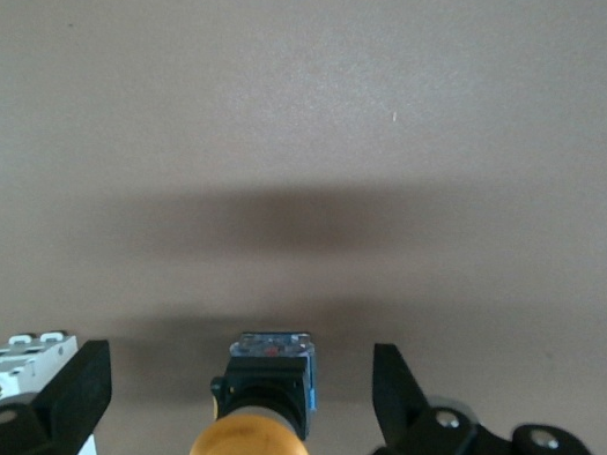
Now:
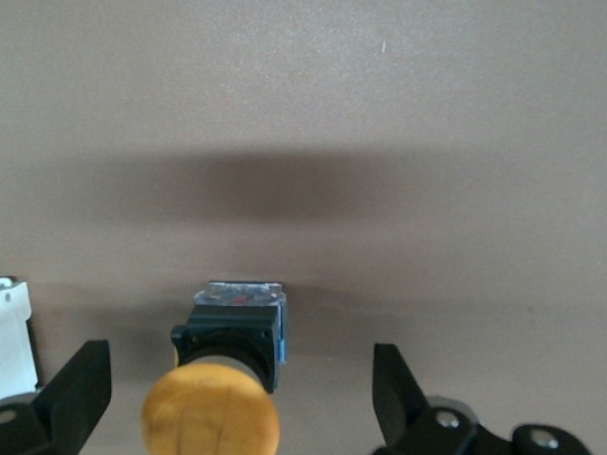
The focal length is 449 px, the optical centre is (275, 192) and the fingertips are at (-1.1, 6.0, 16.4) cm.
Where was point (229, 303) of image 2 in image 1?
[262, 354]
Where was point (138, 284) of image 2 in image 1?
[177, 336]
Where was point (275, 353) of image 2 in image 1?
[306, 402]
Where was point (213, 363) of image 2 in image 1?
[250, 414]
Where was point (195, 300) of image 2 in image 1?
[231, 352]
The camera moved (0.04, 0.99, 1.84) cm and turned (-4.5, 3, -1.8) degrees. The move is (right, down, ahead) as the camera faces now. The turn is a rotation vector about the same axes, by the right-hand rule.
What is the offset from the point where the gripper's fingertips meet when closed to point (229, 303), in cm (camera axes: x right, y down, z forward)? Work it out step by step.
Same point in image 1: (262, 354)
Lens distortion: small
With the camera's turn undone = (262, 354) rotated by (4.5, -3, 1.8) degrees = (235, 315)
Parallax in y = 315 - 303 = 12 px
Pixels from centre = 315 - 192 = 123 px
Depth = (focal length · move down - pixels from centre · move ahead) / parallax = (449 · 0.99 - 123 · 1.84) / 12 = (444.51 - 226.32) / 12 = 218.19 / 12 = 18.2 cm
Right of the camera = (x - centre x) · depth / focal length = (229 - 275) · 18.2 / 449 = -1.9 cm
Down from the camera = (y - centre y) · depth / focal length = (303 - 192) · 18.2 / 449 = 4.5 cm
Offset = (right, down, depth) - fingertips = (-1.9, 4.5, 18.2) - (-1.1, 6.0, 16.4) = (-0.8, -1.5, 1.8) cm
Is that point where the fingertips would close? no
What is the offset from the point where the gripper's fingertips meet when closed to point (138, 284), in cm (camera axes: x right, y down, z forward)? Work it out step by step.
Same point in image 1: (177, 336)
Lens distortion: small
With the camera's turn undone = (177, 336) rotated by (4.5, -3, 1.8) degrees = (151, 296)
Parallax in x = 151 - 138 = 13 px
Pixels from centre = 151 - 275 = -124 px
Depth = (focal length · move right - pixels from centre · move ahead) / parallax = (449 · 0.04 - (-124) · 1.84) / 13 = (17.96 - (-228.16)) / 13 = 246.12 / 13 = 18.9 cm
Right of the camera = (x - centre x) · depth / focal length = (138 - 275) · 18.9 / 449 = -5.8 cm
Down from the camera = (y - centre y) · depth / focal length = (284 - 192) · 18.9 / 449 = 3.9 cm
Offset = (right, down, depth) - fingertips = (-5.8, 3.9, 18.9) - (-1.1, 6.0, 16.4) = (-4.7, -2.1, 2.5) cm
Is that point where the fingertips would close? no
